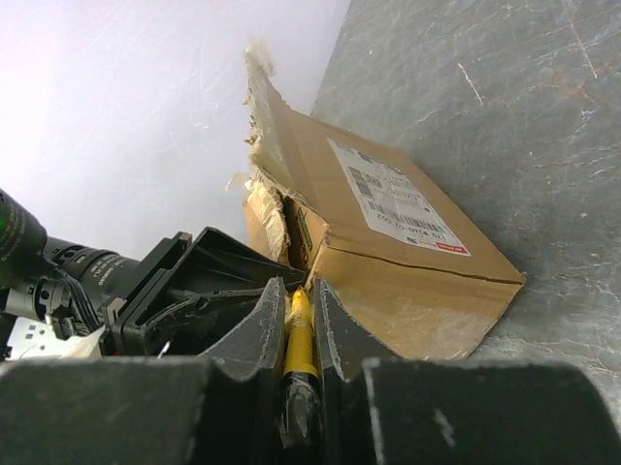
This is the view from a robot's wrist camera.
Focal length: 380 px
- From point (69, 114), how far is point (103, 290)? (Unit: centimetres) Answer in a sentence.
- The distance is about 51.6 centimeters.
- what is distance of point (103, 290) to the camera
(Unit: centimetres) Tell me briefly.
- Depth: 23.2 centimeters.
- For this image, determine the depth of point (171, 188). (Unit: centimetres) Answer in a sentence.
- Point (171, 188) sits about 70.0 centimeters away.
